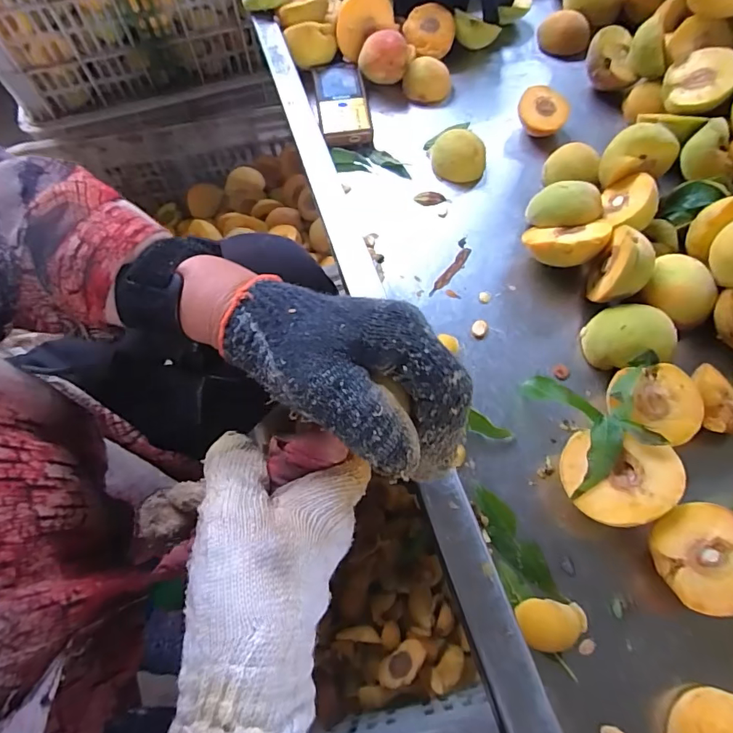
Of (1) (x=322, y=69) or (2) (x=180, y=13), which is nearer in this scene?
(1) (x=322, y=69)

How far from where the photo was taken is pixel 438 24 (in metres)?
0.549

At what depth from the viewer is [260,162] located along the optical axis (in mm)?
788

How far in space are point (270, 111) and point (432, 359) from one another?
696 millimetres

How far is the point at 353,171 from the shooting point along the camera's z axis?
49.5 cm

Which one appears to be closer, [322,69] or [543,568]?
[543,568]

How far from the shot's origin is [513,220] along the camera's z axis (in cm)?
44.3

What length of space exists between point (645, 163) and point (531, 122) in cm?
13.4

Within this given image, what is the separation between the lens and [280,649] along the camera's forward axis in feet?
0.579

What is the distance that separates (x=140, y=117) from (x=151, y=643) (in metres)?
0.771

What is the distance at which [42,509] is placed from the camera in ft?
0.710

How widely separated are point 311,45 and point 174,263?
43.8 cm

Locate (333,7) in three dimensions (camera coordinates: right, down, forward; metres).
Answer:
(-0.041, -0.442, 0.570)

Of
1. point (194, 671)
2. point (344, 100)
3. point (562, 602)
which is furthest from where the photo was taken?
point (344, 100)

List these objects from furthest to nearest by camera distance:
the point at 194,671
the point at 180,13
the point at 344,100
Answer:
the point at 180,13
the point at 344,100
the point at 194,671

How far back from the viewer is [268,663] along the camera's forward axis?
173 millimetres

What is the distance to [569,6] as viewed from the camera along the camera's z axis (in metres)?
0.566

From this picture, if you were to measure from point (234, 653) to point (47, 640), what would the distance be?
0.093m

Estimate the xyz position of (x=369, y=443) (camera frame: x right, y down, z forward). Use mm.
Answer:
(1, 31, 189)

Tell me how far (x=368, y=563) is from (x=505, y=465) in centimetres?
21.4

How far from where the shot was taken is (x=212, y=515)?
7.75 inches

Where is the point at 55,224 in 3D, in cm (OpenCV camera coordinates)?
(-15.3, -7.0, 22.7)

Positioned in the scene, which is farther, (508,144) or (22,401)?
(508,144)
